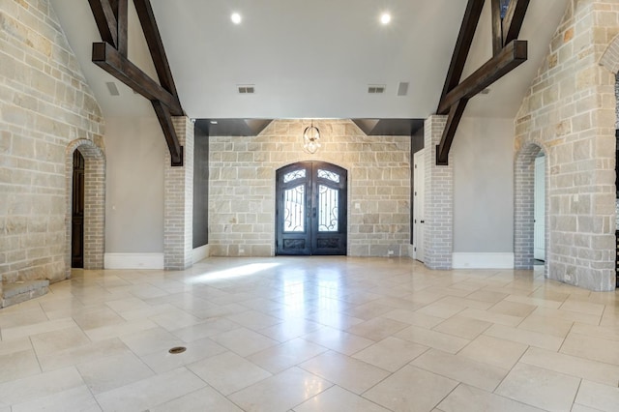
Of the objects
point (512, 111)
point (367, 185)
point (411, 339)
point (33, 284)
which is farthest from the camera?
point (367, 185)

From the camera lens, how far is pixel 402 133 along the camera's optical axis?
8.05m

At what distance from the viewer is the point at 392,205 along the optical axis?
26.9 ft

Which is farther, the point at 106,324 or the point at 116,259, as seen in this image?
the point at 116,259

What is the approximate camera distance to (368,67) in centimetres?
568

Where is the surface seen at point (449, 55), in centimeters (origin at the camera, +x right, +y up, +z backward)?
(233, 251, -553)

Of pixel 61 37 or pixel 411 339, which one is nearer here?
pixel 411 339

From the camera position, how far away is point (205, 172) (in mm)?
8023

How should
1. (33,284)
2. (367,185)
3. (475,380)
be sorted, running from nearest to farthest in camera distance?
(475,380)
(33,284)
(367,185)

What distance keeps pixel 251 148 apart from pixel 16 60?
15.0ft

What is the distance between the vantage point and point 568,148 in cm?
513

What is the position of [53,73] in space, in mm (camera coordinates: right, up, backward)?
(-3967, 2047, -5145)

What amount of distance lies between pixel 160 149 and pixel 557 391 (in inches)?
267

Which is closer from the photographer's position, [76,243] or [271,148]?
[76,243]

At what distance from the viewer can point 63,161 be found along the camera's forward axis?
5395mm

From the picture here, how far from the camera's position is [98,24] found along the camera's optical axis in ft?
13.2

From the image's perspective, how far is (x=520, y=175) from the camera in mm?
6543

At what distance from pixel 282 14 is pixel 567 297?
563 cm

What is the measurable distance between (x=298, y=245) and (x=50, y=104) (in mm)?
5555

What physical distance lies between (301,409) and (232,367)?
75 centimetres

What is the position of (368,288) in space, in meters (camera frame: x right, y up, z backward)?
(0.88, -1.24, -4.96)

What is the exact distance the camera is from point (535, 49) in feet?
18.0

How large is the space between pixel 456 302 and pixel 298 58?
443 centimetres
